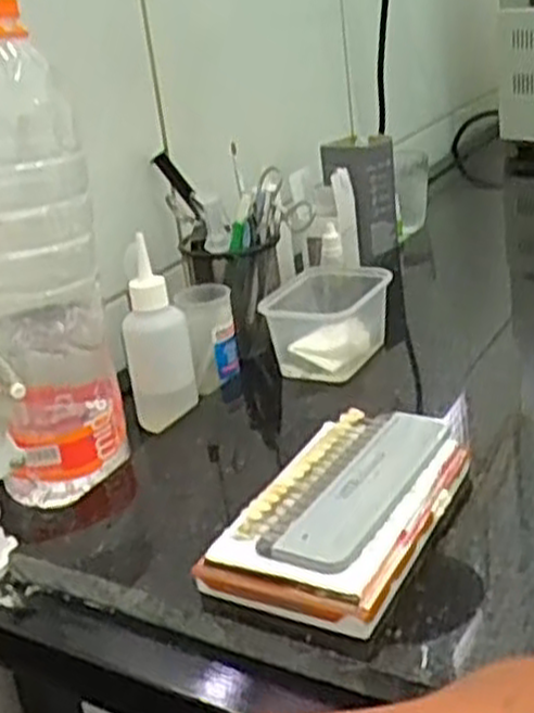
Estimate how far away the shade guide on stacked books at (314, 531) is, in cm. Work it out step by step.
Endpoints: (462, 394), (320, 629)
True size ~ 14.9 cm
Size in the image = sqrt((462 - 320)**2 + (629 - 394)**2) = 275 px
Focal length ~ 870 px
Distance = focal length * true size / size in the image = 870 * 14.9 / 275 = 47.1 cm
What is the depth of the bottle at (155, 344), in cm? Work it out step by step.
Endpoints: (136, 231), (169, 426)
True size ~ 14.5 cm
Size in the image = sqrt((169 - 136)**2 + (426 - 231)**2) = 198 px
Distance = focal length * true size / size in the image = 870 * 14.5 / 198 = 63.7 cm
